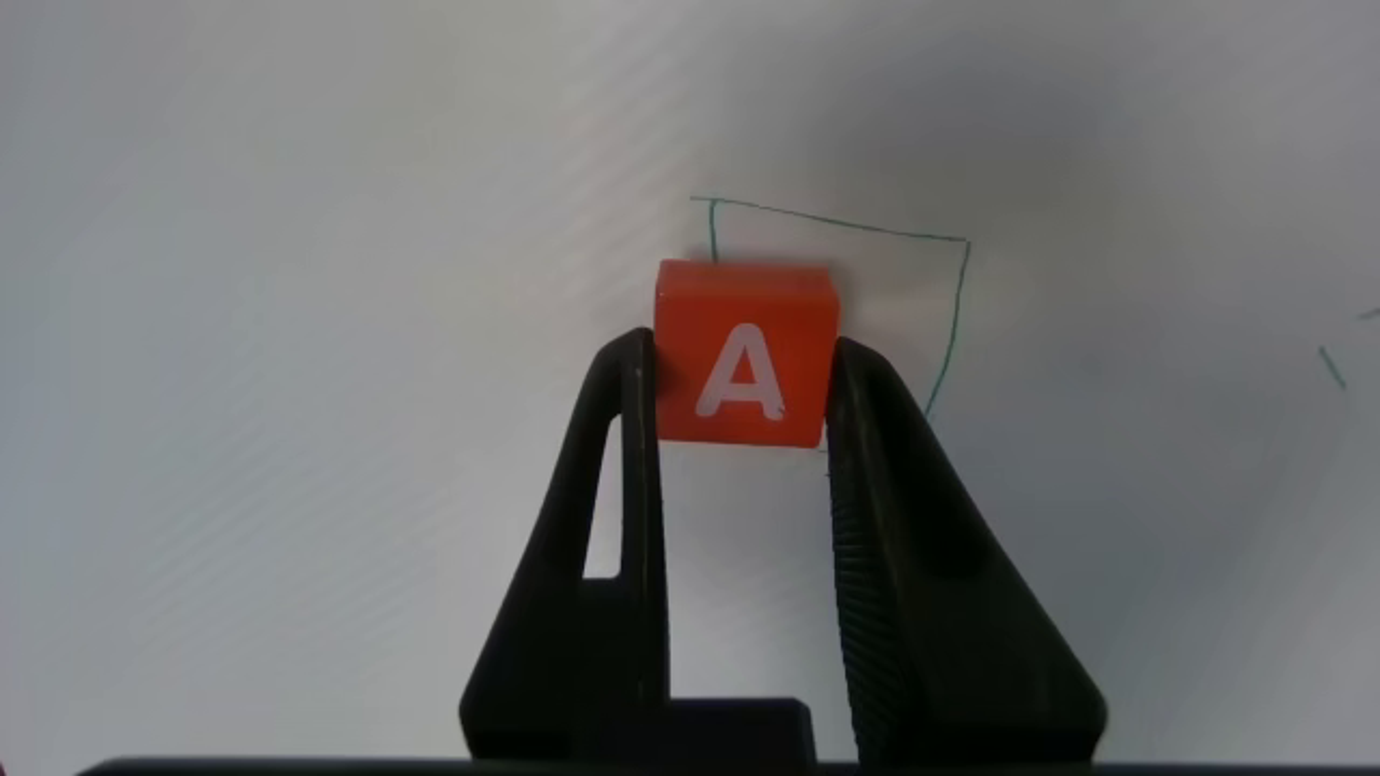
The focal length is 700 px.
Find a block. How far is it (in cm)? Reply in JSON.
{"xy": [744, 326], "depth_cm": 11.5}
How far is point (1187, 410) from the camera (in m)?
0.133
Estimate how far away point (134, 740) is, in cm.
22.1
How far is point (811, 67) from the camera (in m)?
0.119
